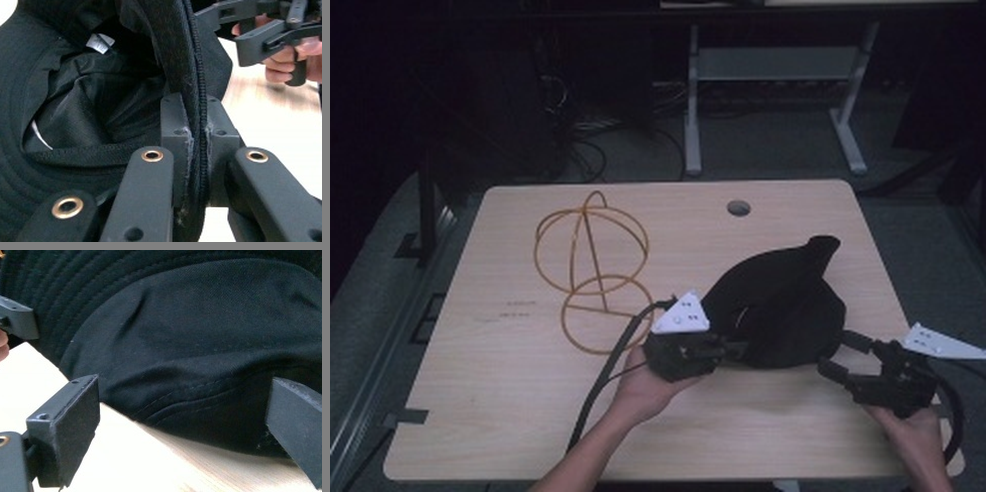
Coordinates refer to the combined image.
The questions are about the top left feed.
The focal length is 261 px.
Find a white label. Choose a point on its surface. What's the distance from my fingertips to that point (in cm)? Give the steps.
Where the fingertips would meet: pixel (187, 115), depth: about 11.4 cm
White label: pixel (102, 42), depth: about 27.2 cm
Ahead = object depth - fingertip depth = 27.2 - 11.4 = 15.8 cm
Right of the fingertips: about -7.5 cm
Down from the fingertips: about -6.6 cm
Total distance = sqrt(ahead^2 + right^2 + down^2) = sqrt(15.8^2 + (-7.5)^2 + (-6.6)^2) = 18.7 cm
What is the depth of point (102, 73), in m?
0.256
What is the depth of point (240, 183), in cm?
6.7
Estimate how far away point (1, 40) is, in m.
0.279
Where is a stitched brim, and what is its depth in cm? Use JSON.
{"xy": [193, 67], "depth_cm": 8.6}
